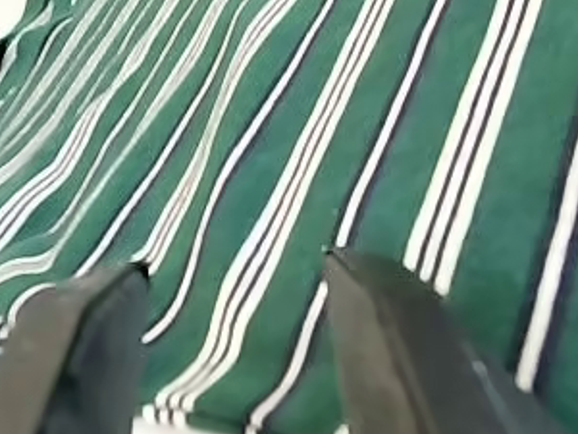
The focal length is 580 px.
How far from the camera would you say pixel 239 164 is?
0.574 ft

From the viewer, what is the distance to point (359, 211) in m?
0.141

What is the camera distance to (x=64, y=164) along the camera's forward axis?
0.249 m

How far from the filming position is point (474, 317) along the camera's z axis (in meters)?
0.115

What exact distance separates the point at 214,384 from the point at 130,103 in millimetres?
160

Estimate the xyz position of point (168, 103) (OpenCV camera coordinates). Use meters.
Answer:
(-0.049, -0.046, 0.232)

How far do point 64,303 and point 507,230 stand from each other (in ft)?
0.284

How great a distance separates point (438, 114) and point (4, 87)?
1.178ft

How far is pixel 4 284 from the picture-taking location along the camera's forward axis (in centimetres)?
20.3

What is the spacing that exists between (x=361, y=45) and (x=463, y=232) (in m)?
0.079

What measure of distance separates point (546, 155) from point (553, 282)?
0.094ft

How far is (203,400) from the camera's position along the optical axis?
0.130 m

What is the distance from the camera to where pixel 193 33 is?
26.2cm

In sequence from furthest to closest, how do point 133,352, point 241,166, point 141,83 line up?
1. point 141,83
2. point 241,166
3. point 133,352

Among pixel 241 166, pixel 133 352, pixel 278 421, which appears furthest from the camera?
pixel 241 166

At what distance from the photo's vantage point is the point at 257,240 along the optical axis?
0.151 metres

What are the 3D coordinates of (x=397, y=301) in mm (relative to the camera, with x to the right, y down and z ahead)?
(14, 11, 78)

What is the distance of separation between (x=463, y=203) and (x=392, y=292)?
0.182 ft

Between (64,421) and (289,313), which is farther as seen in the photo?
(289,313)

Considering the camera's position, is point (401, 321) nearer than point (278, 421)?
Yes

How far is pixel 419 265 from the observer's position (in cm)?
12.7

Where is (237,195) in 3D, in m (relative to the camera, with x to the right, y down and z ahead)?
(-0.015, -0.006, 0.166)
